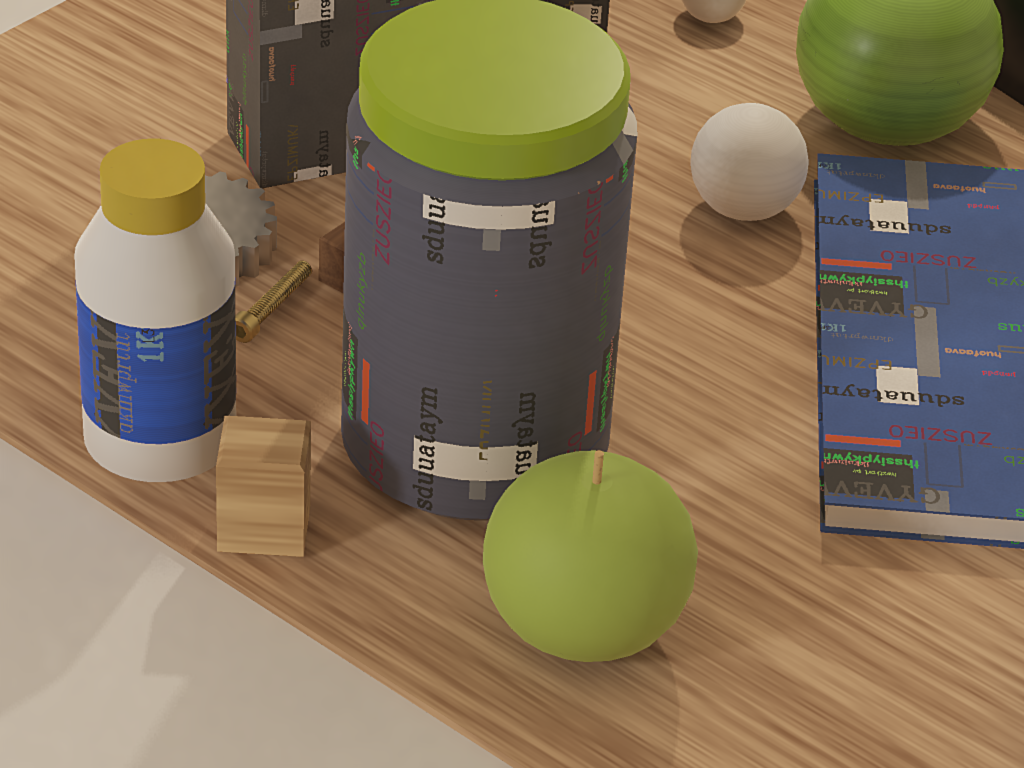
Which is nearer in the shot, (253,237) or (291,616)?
(291,616)

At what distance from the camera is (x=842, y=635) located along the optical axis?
881 mm

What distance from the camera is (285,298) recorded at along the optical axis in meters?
0.986

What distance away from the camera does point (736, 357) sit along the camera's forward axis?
3.215 ft

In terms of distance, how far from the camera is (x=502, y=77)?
84.6cm

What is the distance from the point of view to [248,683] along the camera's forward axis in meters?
0.858

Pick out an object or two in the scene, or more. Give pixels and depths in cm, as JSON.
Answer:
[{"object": "bottle", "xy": [155, 316], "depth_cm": 87.9}, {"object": "ball", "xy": [749, 161], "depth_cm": 101.1}]

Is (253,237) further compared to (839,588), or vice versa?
(253,237)

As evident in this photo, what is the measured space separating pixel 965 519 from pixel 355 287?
0.196 metres

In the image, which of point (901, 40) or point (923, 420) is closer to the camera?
point (923, 420)

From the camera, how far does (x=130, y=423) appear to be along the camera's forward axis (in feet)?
2.968

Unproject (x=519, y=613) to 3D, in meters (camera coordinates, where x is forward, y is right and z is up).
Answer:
(0.843, 0.002, -0.064)

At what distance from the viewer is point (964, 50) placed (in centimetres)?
103.8

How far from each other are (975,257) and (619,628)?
238 mm

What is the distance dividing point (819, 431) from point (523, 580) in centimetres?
15.2

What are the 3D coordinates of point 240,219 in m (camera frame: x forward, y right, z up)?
(1.004, -0.090, 0.054)

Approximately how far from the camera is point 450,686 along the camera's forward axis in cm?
85.7

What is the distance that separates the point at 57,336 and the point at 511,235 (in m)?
0.198
